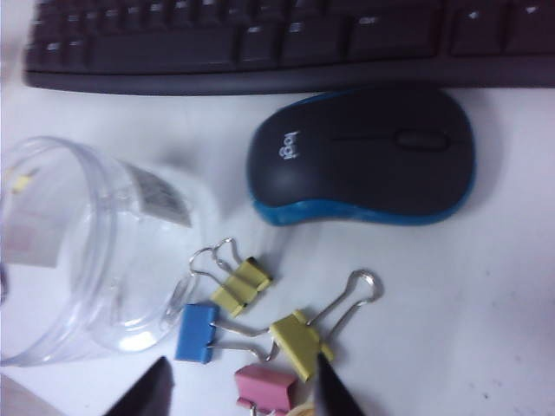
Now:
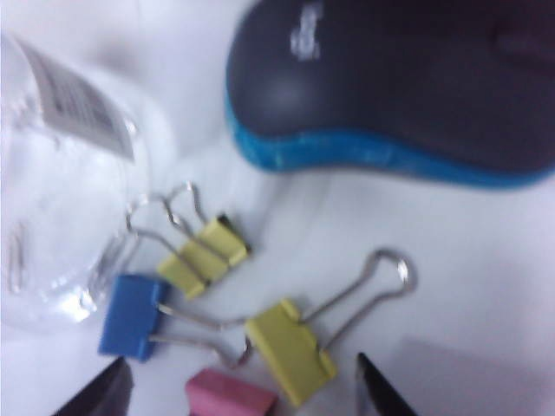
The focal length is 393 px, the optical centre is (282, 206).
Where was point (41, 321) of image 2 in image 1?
[133, 343]
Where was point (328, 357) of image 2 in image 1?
[327, 346]
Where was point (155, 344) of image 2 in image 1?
[212, 350]
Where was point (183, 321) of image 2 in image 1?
[230, 333]
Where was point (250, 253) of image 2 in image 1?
[271, 281]
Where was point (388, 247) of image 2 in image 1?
[362, 269]
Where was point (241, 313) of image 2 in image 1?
[269, 323]
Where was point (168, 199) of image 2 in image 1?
[215, 249]
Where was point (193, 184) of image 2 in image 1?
[231, 237]
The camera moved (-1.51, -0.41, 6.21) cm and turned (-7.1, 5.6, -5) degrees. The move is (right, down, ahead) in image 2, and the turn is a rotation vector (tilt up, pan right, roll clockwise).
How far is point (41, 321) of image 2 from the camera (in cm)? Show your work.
Same point in image 1: (133, 343)
Lens distortion: small
Without the rotation = (133, 343) rotated by (7.1, -5.6, 5) degrees = (84, 280)
Shift in x = 84 - 41 = 43 px
Pixels from centre = 84 - 282 = -198 px
Depth = (focal length × move right - pixels from centre × move ahead) / shift = (393 × (-1.51) - (-198) × 6.21) / 43 = (-593.43 - (-1229.58)) / 43 = 636.15 / 43 = 14.8 cm
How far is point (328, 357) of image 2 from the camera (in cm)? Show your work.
Same point in image 1: (327, 346)
Lens distortion: small
Without the rotation = (327, 346) rotated by (7.1, -5.6, 5) degrees = (278, 294)
Shift in y = 294 - 357 = -63 px
Pixels from centre = 294 - 206 = 88 px
Depth = (focal length × move down - pixels from centre × move ahead) / shift = (393 × (-0.41) - 88 × 6.21) / (-63) = (-161.13 - 546.48) / (-63) = -707.61 / (-63) = 11.2 cm
